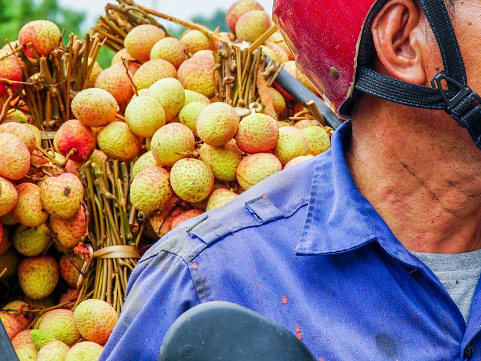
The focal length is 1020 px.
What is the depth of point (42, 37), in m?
2.590
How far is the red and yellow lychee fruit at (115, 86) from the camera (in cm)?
260.5
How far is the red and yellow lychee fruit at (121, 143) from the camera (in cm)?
248.2
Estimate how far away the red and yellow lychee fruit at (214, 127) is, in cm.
236.9
